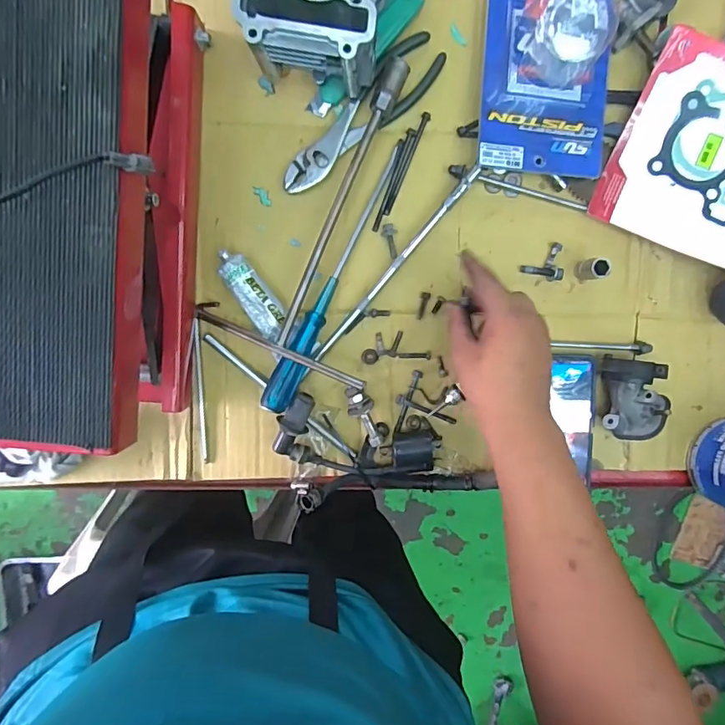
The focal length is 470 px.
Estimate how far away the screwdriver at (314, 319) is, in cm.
45.8
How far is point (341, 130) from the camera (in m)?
0.447
